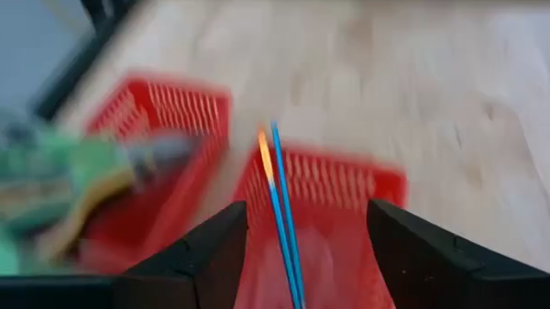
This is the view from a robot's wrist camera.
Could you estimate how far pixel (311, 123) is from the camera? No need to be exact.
about 30 centimeters
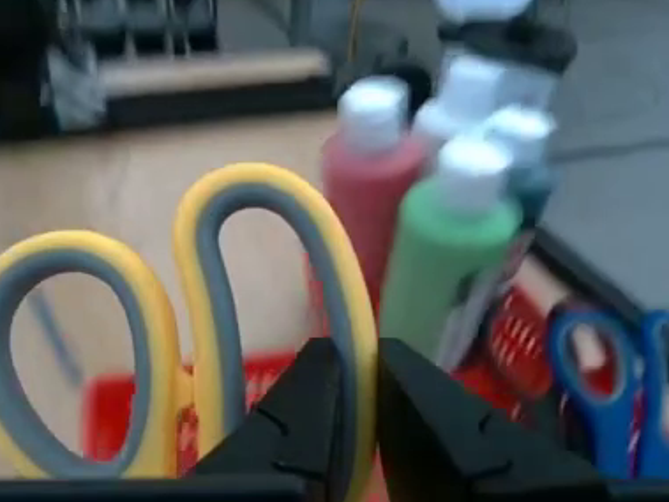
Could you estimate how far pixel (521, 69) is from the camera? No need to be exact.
about 187 centimeters
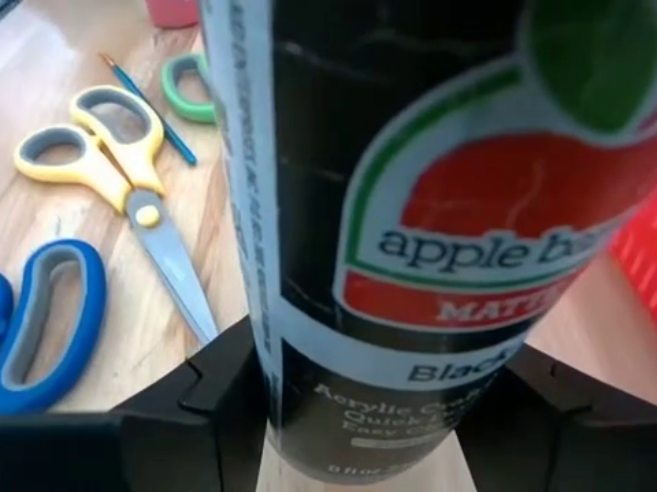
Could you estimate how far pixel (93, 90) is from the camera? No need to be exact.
about 25 centimeters
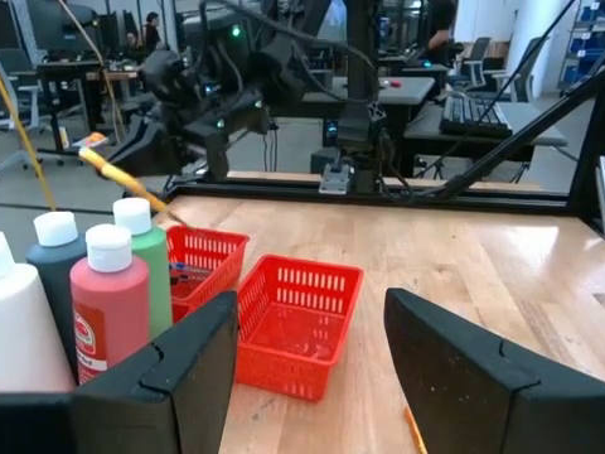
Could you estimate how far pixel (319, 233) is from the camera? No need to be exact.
about 64 centimeters
